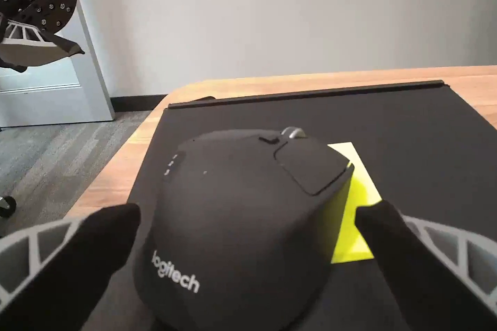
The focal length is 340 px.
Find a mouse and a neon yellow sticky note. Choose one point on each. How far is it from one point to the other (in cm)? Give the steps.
Mouse: at (236, 252), depth ≈ 9.7 cm
Neon yellow sticky note: at (362, 190), depth ≈ 15.5 cm
Gap across the image ≈ 5.8 cm
Depth gap = 15.5 - 9.7 = 5.8 cm
Total distance = √(gap across the image² + depth gap²) = √(5.8² + 5.8²) = 8.2 cm
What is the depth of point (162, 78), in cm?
206.5
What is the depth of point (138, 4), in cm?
184.1
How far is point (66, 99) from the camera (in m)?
2.06
